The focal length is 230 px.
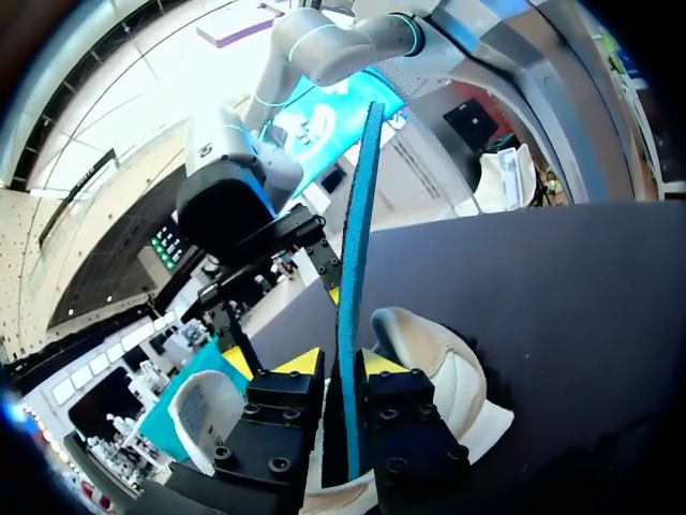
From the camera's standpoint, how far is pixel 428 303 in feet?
0.987

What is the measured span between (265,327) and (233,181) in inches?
34.86

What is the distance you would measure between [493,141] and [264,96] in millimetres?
1963

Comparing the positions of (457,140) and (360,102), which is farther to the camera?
(457,140)

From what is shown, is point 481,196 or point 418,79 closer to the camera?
point 481,196

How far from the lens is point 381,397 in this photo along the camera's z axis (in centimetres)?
6.8

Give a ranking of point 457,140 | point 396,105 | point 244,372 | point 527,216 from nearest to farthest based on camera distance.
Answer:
point 244,372 → point 527,216 → point 396,105 → point 457,140

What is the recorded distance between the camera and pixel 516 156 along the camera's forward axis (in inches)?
34.83

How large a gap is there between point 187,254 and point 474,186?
706.5 cm

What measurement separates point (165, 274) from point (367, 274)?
734.6 centimetres

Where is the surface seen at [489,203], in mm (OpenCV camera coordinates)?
(925, -371, 1162)

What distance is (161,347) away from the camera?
4.973 meters

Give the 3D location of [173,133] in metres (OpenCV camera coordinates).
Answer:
(-4.135, -3.182, 3.746)

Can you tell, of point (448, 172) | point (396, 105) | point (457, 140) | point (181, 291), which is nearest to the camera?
point (396, 105)

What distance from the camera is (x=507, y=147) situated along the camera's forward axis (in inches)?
51.89

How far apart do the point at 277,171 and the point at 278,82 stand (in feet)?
0.787

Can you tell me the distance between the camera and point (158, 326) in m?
5.275

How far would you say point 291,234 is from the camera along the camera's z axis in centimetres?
18.3

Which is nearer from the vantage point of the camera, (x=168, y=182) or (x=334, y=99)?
(x=334, y=99)

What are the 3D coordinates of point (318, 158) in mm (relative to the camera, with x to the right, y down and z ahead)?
(-144, -683, 1369)

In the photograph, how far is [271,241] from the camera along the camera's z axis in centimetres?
18.4

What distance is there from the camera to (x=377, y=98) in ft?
3.714

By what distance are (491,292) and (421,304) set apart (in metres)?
0.110
